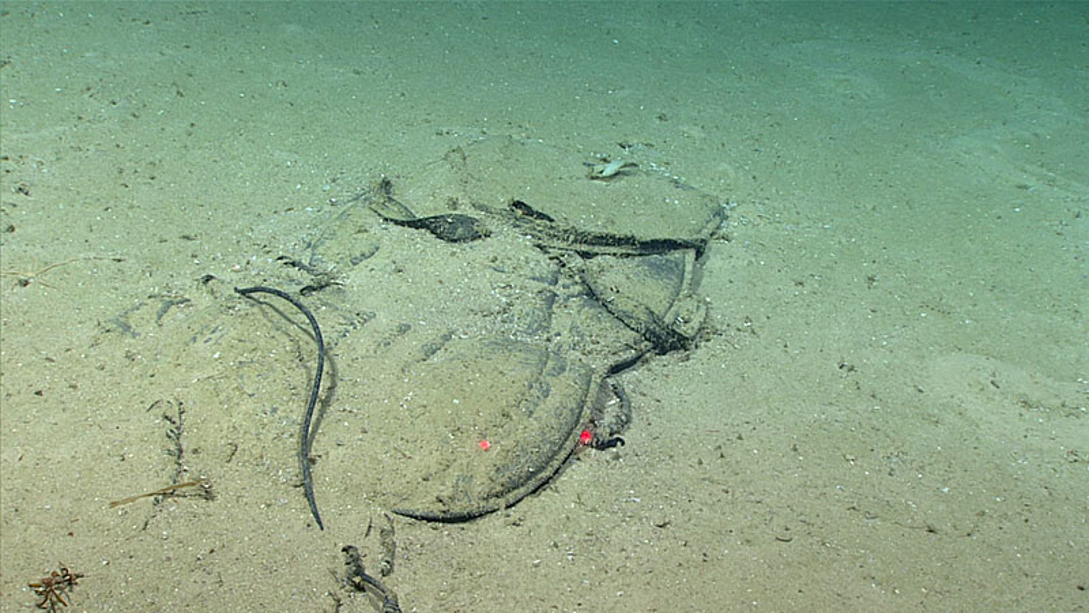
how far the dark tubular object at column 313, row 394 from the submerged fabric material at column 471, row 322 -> 21.4 cm
